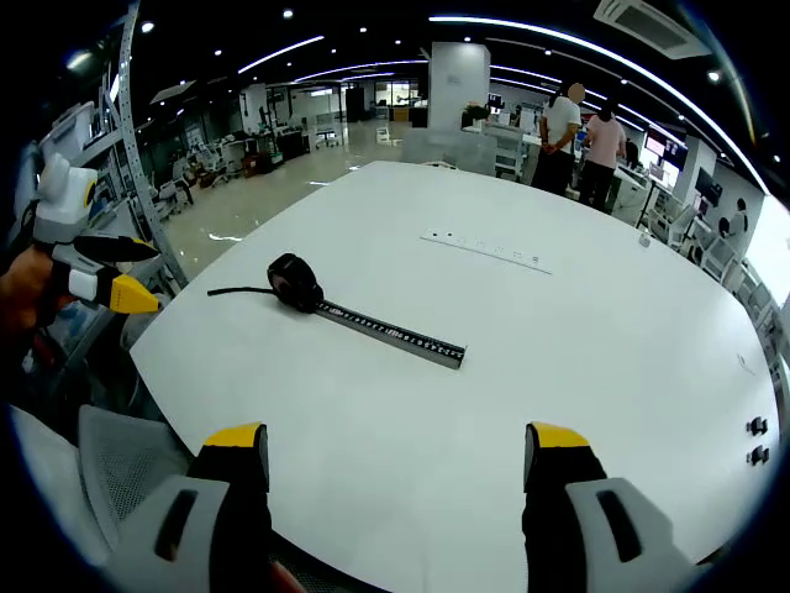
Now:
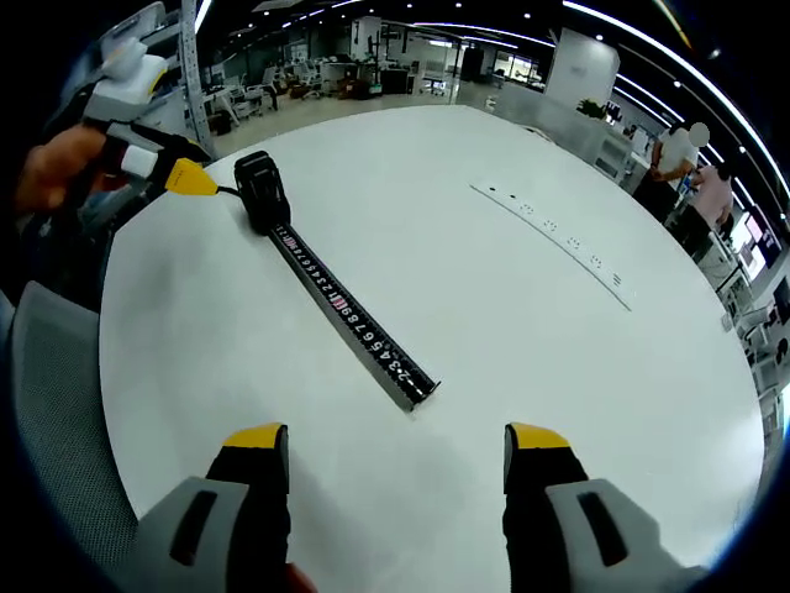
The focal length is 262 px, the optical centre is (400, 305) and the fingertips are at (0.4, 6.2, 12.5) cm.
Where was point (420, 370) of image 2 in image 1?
[454, 346]
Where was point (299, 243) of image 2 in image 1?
[343, 310]
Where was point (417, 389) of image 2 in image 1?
[458, 354]
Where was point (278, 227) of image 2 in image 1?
[319, 305]
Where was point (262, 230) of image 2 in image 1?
[307, 310]
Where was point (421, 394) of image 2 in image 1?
[460, 357]
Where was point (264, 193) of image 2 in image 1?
[298, 284]
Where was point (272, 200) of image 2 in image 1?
[307, 288]
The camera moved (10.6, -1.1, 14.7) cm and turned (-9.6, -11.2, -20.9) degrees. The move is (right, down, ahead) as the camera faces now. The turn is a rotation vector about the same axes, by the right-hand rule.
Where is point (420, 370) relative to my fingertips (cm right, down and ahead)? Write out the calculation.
Match in image 1: (454, 346)
Lens distortion: small
Without the rotation = (454, 346) rotated by (9.6, 11.2, 20.9) degrees = (496, 330)
Shift in x = 496 - 420 = 76 px
Pixels from centre = 496 - 400 = 96 px
Depth = (focal length * move right - pixels from centre * move ahead) / shift = (262 * 10.6 - 96 * 14.7) / 76 = (2777.2 - 1411.2) / 76 = 1366 / 76 = 18.0 cm
Right of the camera = (x - centre x) * depth / focal length = (420 - 400) * 18.0 / 262 = 1.4 cm
Down from the camera = (y - centre y) * depth / focal length = (370 - 305) * 18.0 / 262 = 4.5 cm
From the fingertips = (right, down, depth) - fingertips = (1.4, 4.5, 18.0) - (0.4, 6.2, 12.5) = (1.0, -1.7, 5.5) cm
Between the fingers? no
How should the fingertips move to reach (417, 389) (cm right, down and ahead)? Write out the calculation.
Match in image 1: (458, 354)
Lens distortion: small
Without the rotation = (458, 354) rotated by (9.6, 11.2, 20.9) degrees = (497, 339)
Shift in x = 497 - 417 = 80 px
Pixels from centre = 497 - 400 = 97 px
Depth = (focal length * move right - pixels from centre * move ahead) / shift = (262 * 10.6 - 97 * 14.7) / 80 = (2777.2 - 1425.9) / 80 = 1351.3 / 80 = 16.9 cm
Right of the camera: about 1.1 cm
Down from the camera: about 5.6 cm
From the fingertips = (right, down, depth) - fingertips = (1.1, 5.6, 16.9) - (0.4, 6.2, 12.5) = (0.7, -0.6, 4.4) cm
Between the fingers? no
